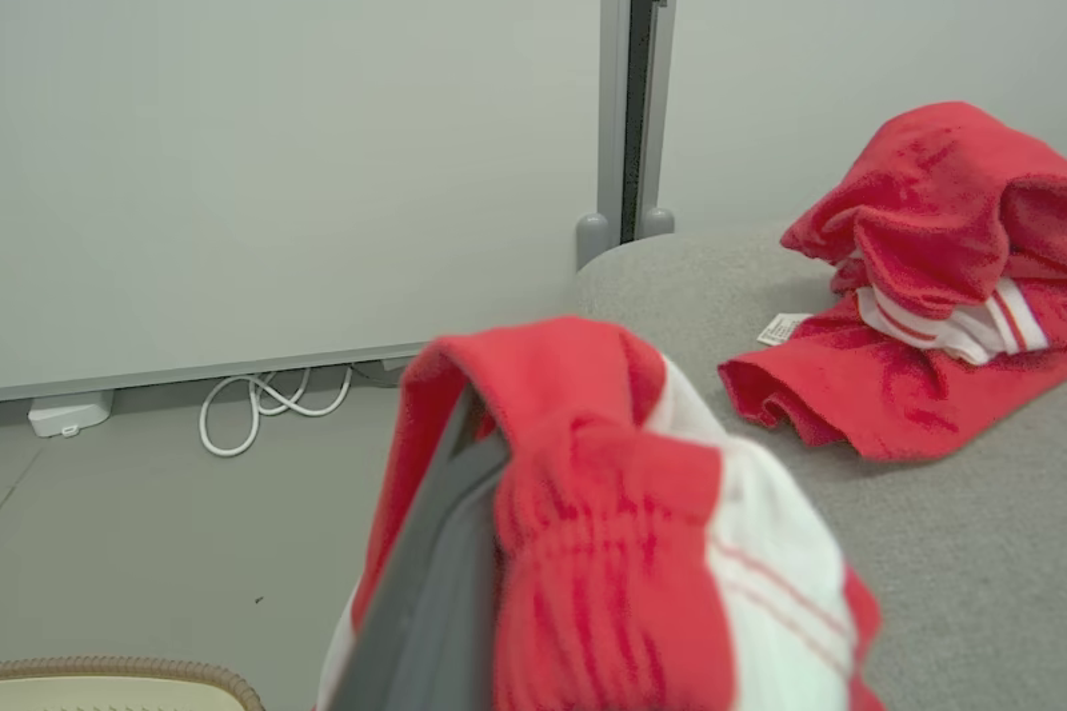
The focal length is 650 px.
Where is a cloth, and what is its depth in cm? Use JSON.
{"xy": [980, 244], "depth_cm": 26.3}
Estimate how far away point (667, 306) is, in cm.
41.8
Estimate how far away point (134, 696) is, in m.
0.447
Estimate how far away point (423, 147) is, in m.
0.702
